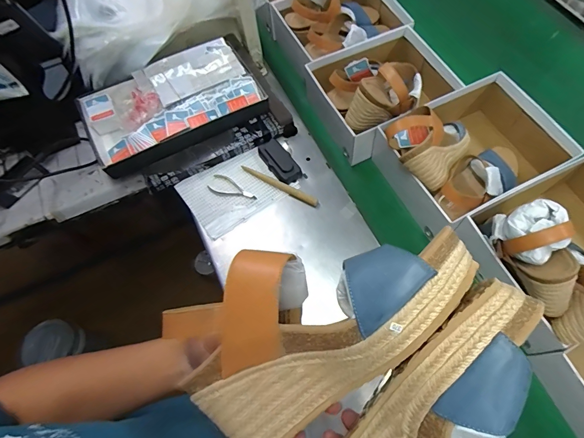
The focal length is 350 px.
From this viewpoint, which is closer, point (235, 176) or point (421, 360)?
point (421, 360)

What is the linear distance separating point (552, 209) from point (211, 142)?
62.4 cm

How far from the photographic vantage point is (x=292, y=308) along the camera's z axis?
305 millimetres

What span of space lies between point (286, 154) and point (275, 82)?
0.24 metres

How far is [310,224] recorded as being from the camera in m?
0.69

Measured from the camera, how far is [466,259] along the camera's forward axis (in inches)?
8.63

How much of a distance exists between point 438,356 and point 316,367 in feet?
0.30

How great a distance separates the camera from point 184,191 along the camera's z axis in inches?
28.87

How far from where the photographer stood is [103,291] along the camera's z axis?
4.996ft

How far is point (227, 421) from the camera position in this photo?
0.26 metres

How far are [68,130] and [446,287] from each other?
3.064 ft

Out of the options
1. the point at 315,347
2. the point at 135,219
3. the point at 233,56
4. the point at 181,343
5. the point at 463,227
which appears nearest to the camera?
the point at 315,347

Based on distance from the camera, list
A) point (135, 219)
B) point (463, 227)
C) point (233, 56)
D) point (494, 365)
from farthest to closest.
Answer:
point (135, 219) > point (233, 56) > point (463, 227) > point (494, 365)

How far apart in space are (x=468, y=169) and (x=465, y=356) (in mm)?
558

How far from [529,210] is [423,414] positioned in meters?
0.35

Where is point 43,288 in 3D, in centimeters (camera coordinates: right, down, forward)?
(-95.0, 26.8, 143.7)

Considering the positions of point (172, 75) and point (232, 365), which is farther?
point (172, 75)

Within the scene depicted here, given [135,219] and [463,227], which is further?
[135,219]

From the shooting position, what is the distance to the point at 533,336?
1.727 ft

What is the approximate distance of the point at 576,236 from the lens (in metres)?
0.65

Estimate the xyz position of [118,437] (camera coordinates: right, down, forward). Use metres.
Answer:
(-0.125, 0.160, 0.267)

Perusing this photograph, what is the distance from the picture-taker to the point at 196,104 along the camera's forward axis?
75.2 centimetres

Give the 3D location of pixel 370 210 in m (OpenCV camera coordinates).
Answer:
(0.188, -0.019, 0.802)
